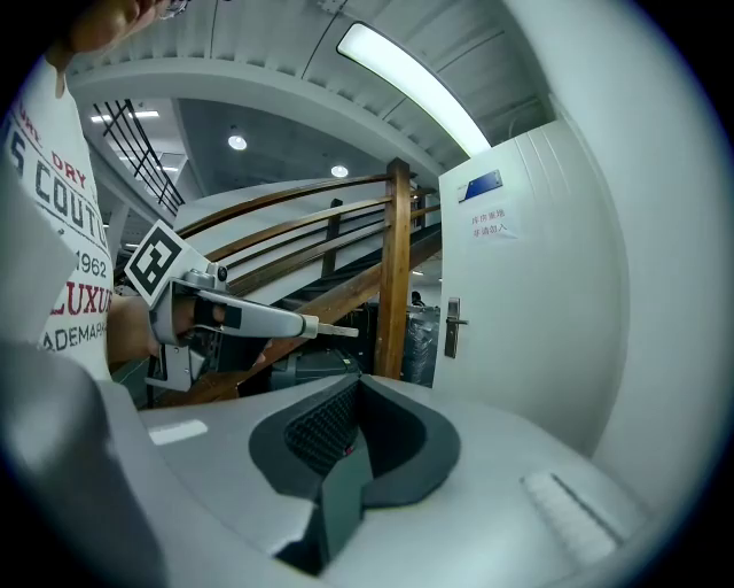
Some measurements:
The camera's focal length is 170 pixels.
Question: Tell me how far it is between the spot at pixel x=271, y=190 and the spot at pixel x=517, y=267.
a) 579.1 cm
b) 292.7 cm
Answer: b)

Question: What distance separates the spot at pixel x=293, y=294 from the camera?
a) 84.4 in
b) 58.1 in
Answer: a)

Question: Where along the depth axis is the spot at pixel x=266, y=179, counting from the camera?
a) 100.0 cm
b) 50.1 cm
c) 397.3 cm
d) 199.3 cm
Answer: d)

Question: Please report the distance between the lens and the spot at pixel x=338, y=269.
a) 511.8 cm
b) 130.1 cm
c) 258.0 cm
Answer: c)

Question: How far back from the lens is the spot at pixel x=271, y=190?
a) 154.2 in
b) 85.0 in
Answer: b)

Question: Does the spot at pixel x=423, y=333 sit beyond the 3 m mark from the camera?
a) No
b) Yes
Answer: a)

